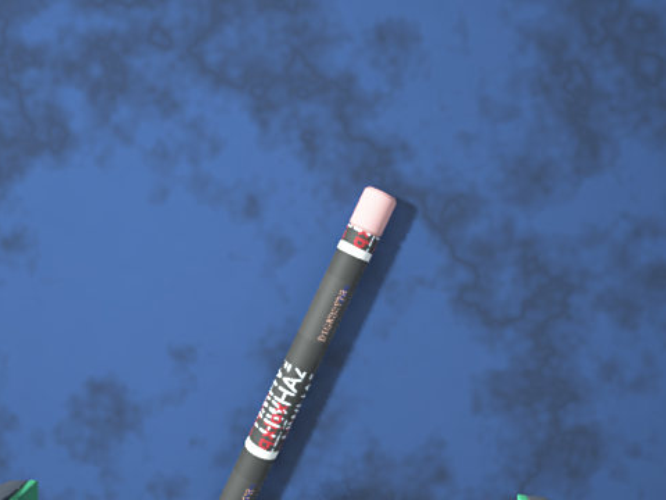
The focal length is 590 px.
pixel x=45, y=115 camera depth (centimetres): 19
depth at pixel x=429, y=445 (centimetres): 19
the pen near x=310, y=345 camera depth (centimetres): 18
